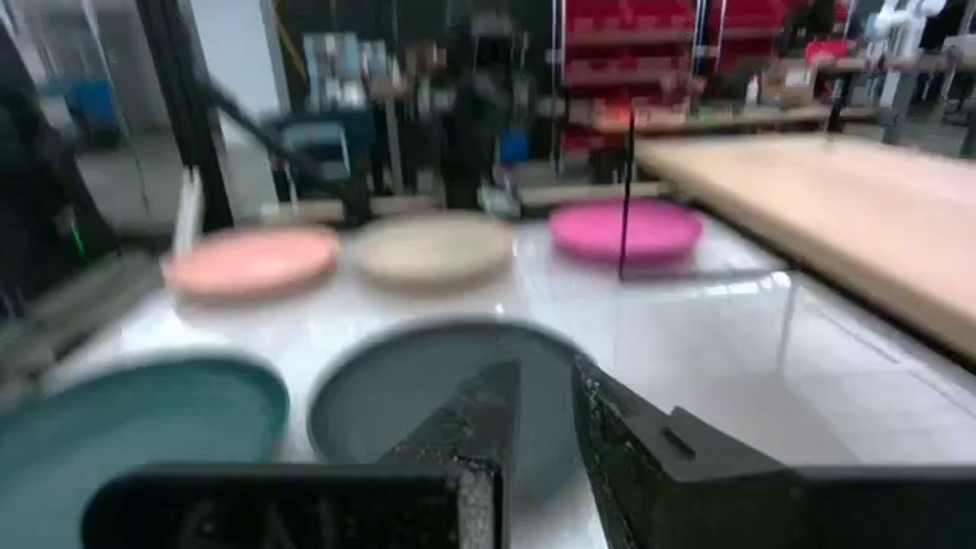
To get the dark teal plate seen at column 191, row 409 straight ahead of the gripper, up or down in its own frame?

down

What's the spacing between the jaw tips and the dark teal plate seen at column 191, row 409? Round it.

approx. 0.32m

